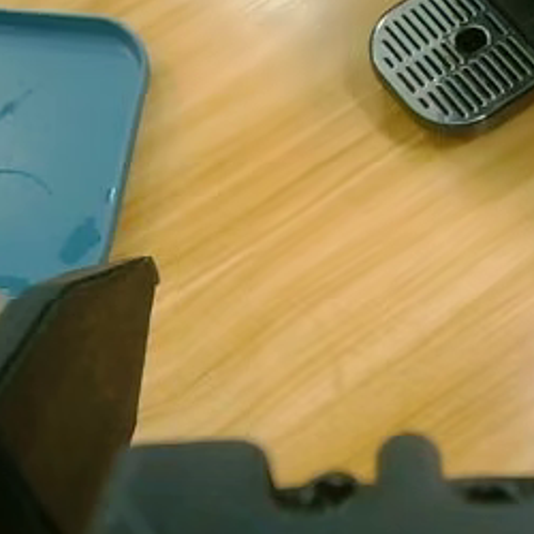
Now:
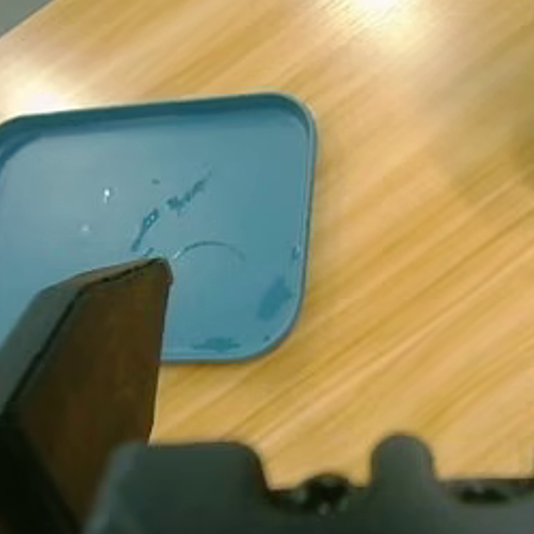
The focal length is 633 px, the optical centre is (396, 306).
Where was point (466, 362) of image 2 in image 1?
[287, 280]
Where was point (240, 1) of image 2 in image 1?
out of view
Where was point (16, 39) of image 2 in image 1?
out of view
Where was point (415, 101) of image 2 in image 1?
[248, 20]
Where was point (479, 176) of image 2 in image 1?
[309, 101]
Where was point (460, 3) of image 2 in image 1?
out of view
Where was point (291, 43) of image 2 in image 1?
out of view
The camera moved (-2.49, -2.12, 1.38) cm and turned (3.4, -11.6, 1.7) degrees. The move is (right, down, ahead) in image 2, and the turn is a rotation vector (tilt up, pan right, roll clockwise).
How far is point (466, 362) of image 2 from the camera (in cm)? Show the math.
Same point in image 1: (287, 280)
Lens distortion: small
Without the rotation = (287, 280) rotated by (-3.4, 11.6, -1.7) degrees = (416, 319)
Disparity in x = 416 - 466 = -50 px
Pixels from centre = 416 - 396 = 20 px
Depth = (focal length · move right - pixels from centre · move ahead) / disparity = (633 · (-2.49) - 20 · 1.38) / (-50) = (-1576.17 - 27.6) / (-50) = -1603.77 / (-50) = 32.1 cm
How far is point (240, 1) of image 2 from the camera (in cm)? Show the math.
Same point in image 1: out of view, so can't triangulate
Depth by eye ≈ 43.4 cm
